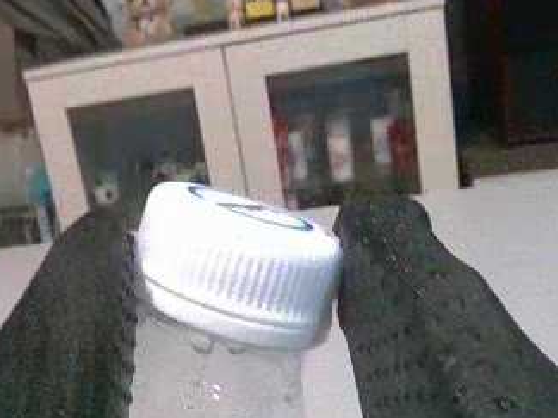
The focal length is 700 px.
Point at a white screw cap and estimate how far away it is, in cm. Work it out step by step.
Position in the image: (236, 267)
Edge pixels: (137, 240), (334, 296)
Size in pixels = √((334 - 137)² + (296 - 240)²) = 205 px
True size ≈ 2.8 cm
Distance from the camera = focal length × true size / size in pixels = 700 × 2.8 / 205 = 9.6 cm
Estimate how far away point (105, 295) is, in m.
0.08
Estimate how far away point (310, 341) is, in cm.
9.4
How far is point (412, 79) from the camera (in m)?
1.13
